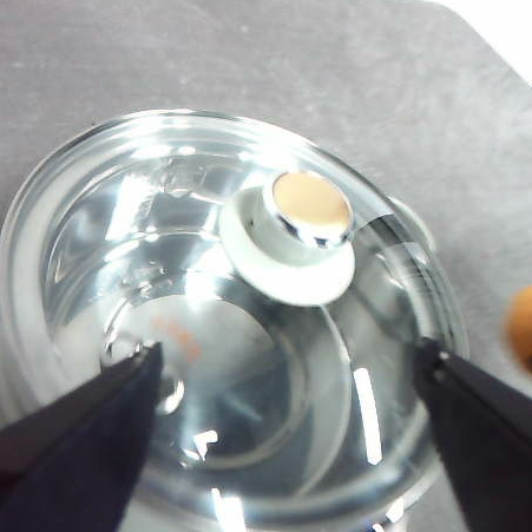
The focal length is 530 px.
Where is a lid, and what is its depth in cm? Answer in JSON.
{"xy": [290, 416], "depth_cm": 36.3}
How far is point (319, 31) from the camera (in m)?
0.781
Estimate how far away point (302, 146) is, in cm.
35.3
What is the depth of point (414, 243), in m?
0.346
